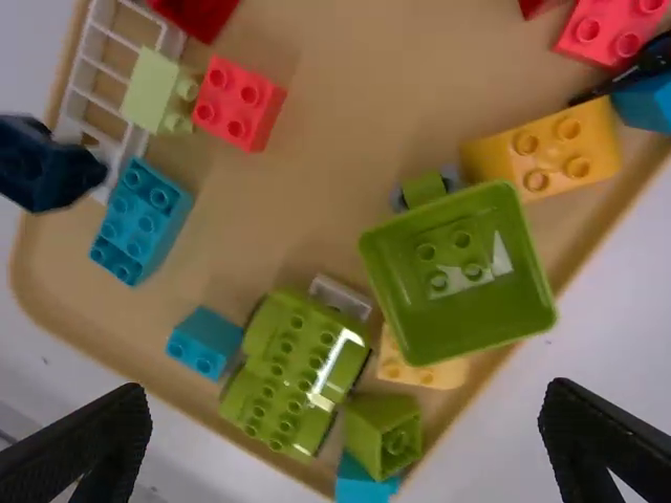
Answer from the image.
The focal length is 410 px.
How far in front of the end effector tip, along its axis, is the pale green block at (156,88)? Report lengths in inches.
Roughly 4.9 in ahead of the tips.
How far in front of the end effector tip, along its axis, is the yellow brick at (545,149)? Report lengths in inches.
Roughly 4.0 in ahead of the tips.
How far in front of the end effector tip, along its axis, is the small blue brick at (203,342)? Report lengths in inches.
Roughly 4.1 in ahead of the tips.
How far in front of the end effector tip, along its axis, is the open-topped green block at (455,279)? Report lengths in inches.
Roughly 3.5 in ahead of the tips.
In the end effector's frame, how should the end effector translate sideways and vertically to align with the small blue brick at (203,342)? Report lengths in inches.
It's 2.9 in to the left and 2.5 in down in the gripper's frame.
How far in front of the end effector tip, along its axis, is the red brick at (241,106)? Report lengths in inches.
Roughly 5.0 in ahead of the tips.
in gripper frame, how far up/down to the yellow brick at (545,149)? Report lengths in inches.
For the arm to point straight at the yellow brick at (545,149), its up/down shift in gripper coordinates is 1.5 in up.
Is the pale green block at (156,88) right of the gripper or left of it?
Looks like left.
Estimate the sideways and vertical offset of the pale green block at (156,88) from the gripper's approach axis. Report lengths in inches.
In the gripper frame, pointing the fingers straight at the pale green block at (156,88) calls for a shift of 3.3 in to the left and 2.4 in up.
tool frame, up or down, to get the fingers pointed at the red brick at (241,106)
For pointing at the red brick at (241,106), the required vertical shift in the end effector's frame is up.
